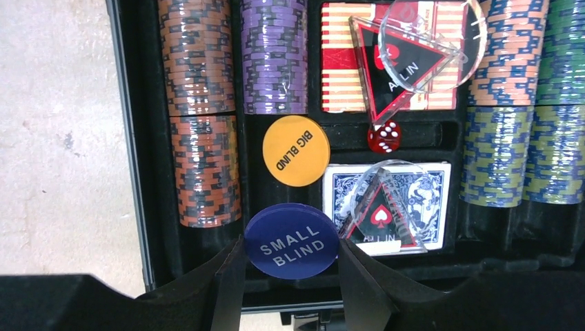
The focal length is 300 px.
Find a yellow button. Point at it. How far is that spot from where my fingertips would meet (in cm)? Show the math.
Where the fingertips would meet: at (292, 243), depth ≈ 14.6 cm
Yellow button: at (295, 146), depth ≈ 19.9 cm
Ahead = object depth − fingertip depth = 19.9 − 14.6 = 5.3 cm
Right of the fingertips ≈ 0.1 cm
Down from the fingertips ≈ -5.1 cm
Distance = √(ahead² + right² + down²) = √(5.3² + 0.1² + (-5.1)²) = 7.4 cm
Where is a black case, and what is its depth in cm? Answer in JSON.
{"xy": [525, 238], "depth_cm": 24.0}
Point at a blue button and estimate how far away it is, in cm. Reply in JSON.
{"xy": [291, 239], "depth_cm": 14.3}
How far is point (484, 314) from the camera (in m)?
0.04
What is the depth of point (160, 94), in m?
0.17
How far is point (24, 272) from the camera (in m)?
0.22
